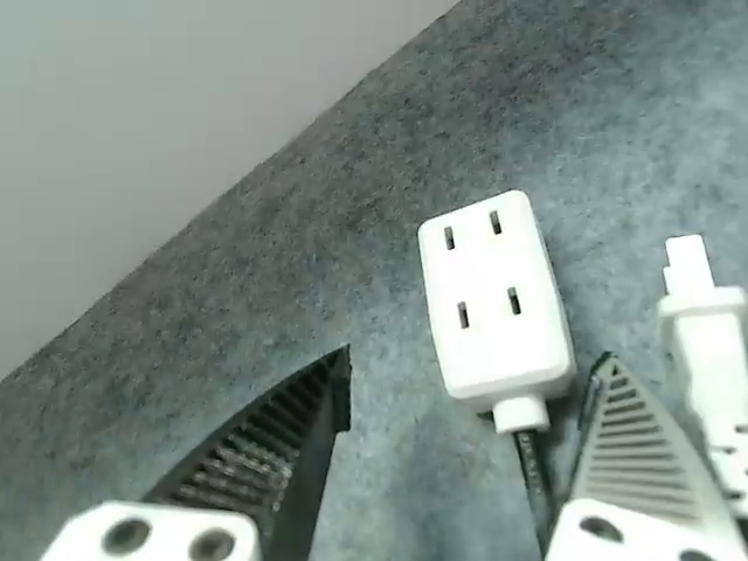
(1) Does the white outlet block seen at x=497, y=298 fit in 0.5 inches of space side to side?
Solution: Nope.
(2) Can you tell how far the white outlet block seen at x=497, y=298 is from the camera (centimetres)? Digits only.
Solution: 11.3
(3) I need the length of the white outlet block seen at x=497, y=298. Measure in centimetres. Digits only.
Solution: 5.3
